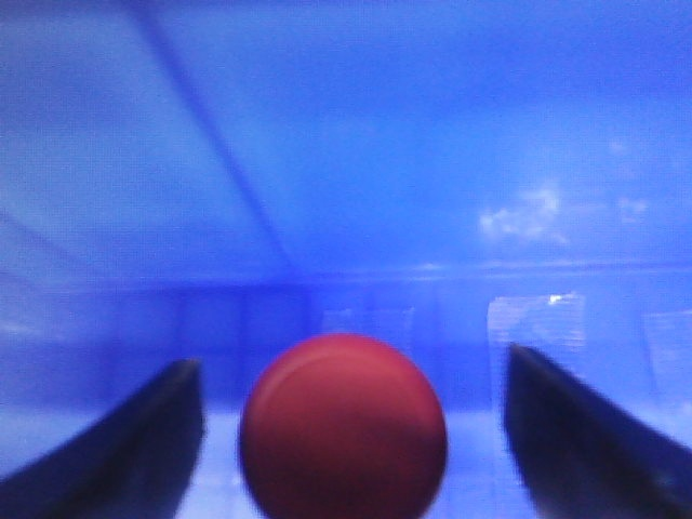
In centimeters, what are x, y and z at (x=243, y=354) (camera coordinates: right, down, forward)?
(-3.6, 3.6, 17.8)

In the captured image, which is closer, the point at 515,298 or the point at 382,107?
the point at 382,107

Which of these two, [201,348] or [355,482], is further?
[201,348]

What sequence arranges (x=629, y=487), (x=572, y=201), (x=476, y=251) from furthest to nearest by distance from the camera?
(x=476, y=251), (x=572, y=201), (x=629, y=487)

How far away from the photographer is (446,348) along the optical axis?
0.569ft

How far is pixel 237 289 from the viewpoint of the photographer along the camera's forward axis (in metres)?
0.184

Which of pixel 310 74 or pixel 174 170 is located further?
pixel 174 170

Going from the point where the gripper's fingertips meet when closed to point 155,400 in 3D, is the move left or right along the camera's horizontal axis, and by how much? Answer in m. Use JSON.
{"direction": "left", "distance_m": 0.035}

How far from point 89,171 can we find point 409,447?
0.085 meters

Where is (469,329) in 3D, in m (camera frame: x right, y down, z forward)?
(0.039, 0.027, 0.175)

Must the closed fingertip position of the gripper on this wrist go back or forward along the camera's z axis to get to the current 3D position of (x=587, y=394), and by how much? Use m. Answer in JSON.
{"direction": "back", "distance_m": 0.025}

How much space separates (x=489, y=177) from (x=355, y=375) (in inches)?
1.99

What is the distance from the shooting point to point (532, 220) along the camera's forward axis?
133mm

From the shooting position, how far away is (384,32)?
7.7 centimetres

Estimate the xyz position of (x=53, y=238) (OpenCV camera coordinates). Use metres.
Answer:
(-0.080, -0.003, 0.143)

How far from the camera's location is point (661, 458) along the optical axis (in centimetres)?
7.3

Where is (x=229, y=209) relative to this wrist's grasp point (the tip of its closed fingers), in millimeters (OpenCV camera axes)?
(-30, -41, 10)

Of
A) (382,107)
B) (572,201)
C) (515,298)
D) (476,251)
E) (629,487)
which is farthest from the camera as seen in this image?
(515,298)

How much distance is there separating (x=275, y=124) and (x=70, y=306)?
13.0 centimetres

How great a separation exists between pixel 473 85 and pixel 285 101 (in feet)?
0.103

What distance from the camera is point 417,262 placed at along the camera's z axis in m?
0.160

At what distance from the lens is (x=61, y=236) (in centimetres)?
14.2

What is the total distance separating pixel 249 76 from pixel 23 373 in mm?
151

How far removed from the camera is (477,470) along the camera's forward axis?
16.1cm

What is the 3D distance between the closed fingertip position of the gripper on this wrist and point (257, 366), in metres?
0.067

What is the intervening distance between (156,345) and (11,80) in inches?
4.44

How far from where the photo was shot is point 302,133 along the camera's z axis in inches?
3.90
